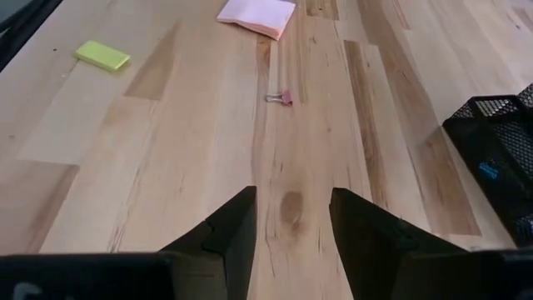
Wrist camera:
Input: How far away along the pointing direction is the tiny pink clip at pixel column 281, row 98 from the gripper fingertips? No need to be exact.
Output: 0.16 meters.
